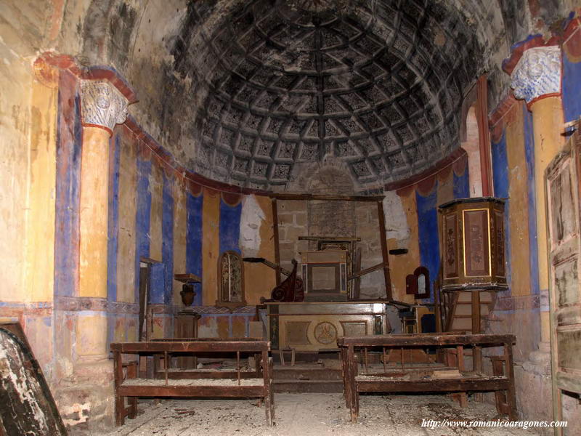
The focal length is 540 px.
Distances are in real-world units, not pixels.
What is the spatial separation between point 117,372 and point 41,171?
2666mm

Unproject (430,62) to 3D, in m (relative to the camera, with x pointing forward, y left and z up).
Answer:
(11.12, -2.91, 3.24)

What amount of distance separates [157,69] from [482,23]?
5.73 meters

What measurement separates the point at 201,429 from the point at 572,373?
4.16 meters

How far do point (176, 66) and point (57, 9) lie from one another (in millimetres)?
3678

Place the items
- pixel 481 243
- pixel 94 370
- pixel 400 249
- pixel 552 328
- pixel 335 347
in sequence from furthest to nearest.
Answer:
pixel 400 249 > pixel 335 347 > pixel 481 243 > pixel 94 370 > pixel 552 328

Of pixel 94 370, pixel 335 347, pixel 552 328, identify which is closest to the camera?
pixel 552 328

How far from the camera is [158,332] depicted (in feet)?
33.7

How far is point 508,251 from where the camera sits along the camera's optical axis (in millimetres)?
8195

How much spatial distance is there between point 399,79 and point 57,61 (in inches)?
308

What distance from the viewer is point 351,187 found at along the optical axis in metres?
14.3

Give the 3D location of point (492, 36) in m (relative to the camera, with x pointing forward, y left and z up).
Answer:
(8.60, -3.25, 2.91)

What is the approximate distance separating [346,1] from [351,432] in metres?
8.68

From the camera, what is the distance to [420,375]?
746cm

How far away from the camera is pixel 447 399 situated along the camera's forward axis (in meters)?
8.19

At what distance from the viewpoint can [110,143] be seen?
828 cm

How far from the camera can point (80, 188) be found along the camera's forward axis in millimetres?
7270

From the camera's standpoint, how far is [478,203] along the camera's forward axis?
8008mm

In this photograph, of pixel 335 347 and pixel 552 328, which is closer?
pixel 552 328

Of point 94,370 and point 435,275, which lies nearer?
point 94,370

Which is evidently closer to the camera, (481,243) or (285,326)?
(481,243)

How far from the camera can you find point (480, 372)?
24.3 feet

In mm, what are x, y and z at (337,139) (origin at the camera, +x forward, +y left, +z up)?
(14203, -1243, 2092)
